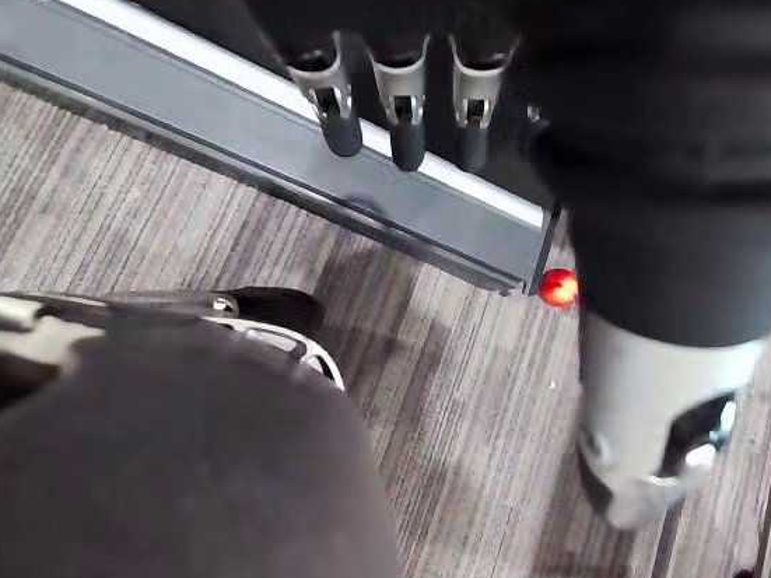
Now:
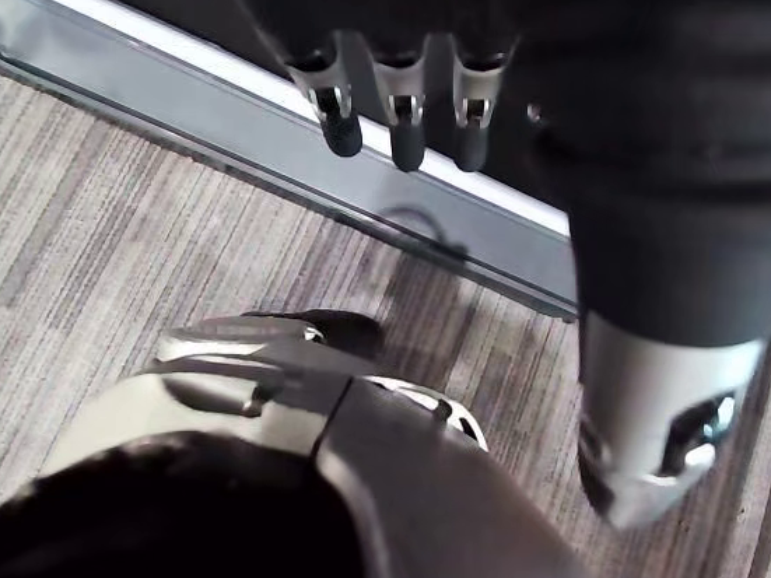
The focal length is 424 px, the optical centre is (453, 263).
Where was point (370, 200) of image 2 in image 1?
[308, 173]
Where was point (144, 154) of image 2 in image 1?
[53, 120]
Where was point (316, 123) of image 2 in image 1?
[246, 90]
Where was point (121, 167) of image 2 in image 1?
[26, 133]
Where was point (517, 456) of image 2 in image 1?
[455, 423]
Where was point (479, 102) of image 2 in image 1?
on the gripper
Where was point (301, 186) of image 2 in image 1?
[232, 156]
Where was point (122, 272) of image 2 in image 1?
[30, 247]
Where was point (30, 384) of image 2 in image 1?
out of view
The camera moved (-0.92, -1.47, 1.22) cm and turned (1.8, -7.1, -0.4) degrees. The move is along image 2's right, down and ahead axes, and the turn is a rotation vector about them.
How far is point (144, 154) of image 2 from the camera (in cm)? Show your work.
In image 1: (53, 120)
Lens distortion: small
Without the rotation = (53, 120) rotated by (-1.8, 7.1, 0.4) degrees = (146, 146)
Parallax in y = 146 - 154 = -8 px, too small to triangulate
Depth ≈ 53.2 cm
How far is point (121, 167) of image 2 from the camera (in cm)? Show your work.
In image 1: (26, 133)
Lens distortion: small
Without the rotation = (26, 133) rotated by (-1.8, 7.1, 0.4) degrees = (124, 158)
Parallax in y = 158 - 167 = -9 px, too small to triangulate
Depth ≈ 52.5 cm
